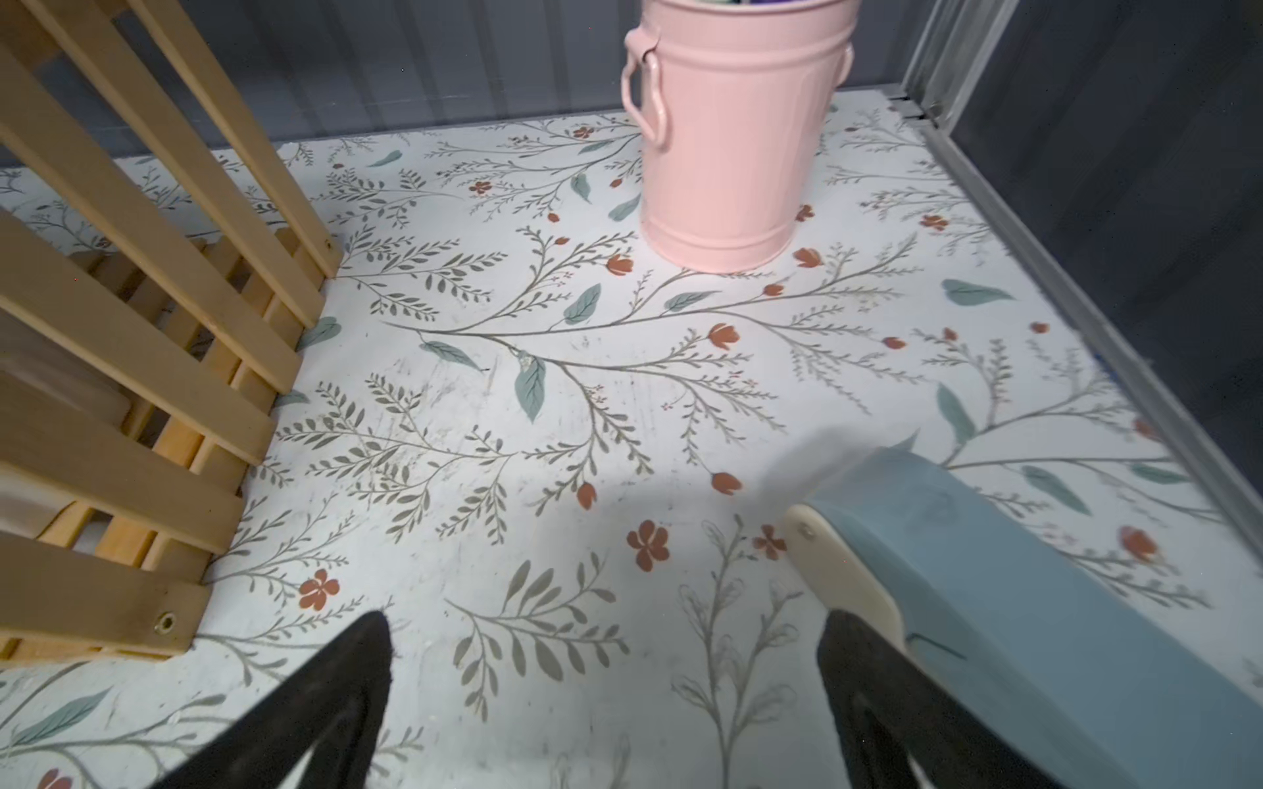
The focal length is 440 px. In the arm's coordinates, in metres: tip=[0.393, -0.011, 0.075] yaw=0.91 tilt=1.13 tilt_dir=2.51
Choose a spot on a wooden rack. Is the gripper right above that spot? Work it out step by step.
Wooden rack: at (120, 601)
Where the gripper would land: (627, 683)
Error right in the picture ≈ -0.163 m
Error up in the picture ≈ 0.017 m
Picture right, in the arm's axes = (cos(yaw), sin(yaw)) = (cos(0.91), sin(0.91)) = (0.614, 0.790)
Picture up, in the arm's axes = (-sin(yaw), cos(yaw)) = (-0.790, 0.614)
Move = error right × picture right + error up × picture up = -0.163 × (0.614, 0.790) + 0.017 × (-0.790, 0.614) = (-0.114, -0.118) m
Goal = tip + move = (0.393, -0.011) + (-0.114, -0.118) = (0.279, -0.129) m
Distance to move = √((-0.114)² + (-0.118)²) = 0.164 m
Lined up (within 0.02 m)? 0.164 ≥ 0.02, so no
